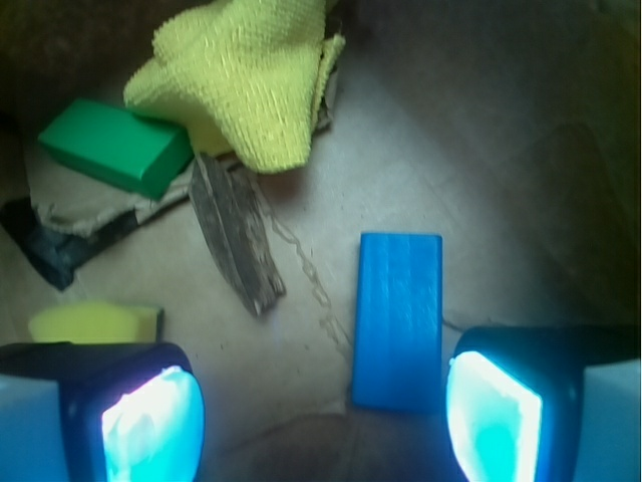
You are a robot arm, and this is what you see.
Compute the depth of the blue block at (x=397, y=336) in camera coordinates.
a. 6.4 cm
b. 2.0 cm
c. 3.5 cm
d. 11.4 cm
d. 11.4 cm
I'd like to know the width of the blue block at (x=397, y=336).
2.9 cm
